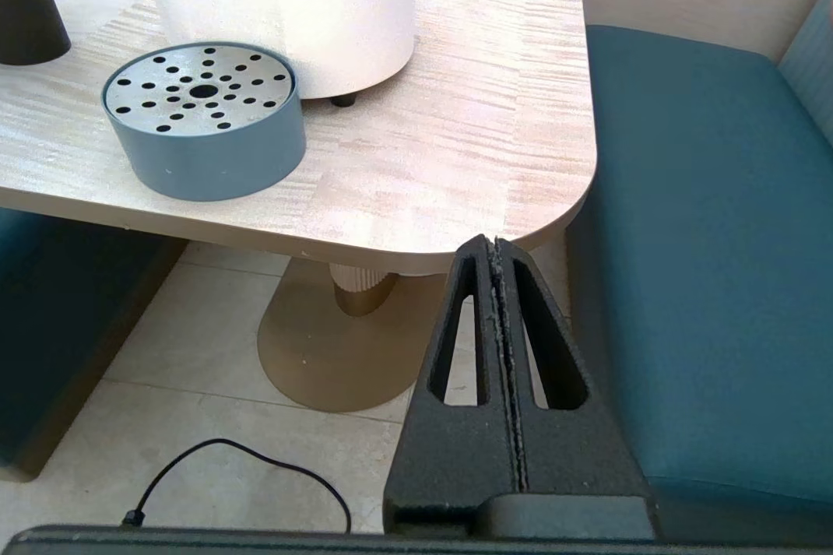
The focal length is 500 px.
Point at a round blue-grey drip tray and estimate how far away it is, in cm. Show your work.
Position in the image: (205, 120)
Edges: (117, 136), (301, 105)
Size in the image = √((301 − 117)² + (136 − 105)²) = 187 px
Actual size ≈ 11.2 cm
Depth = focal length × actual size / size in the image = 500 × 11.2 / 187 = 29.9 cm
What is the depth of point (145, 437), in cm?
95.4
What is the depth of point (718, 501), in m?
0.578
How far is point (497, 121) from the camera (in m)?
0.418
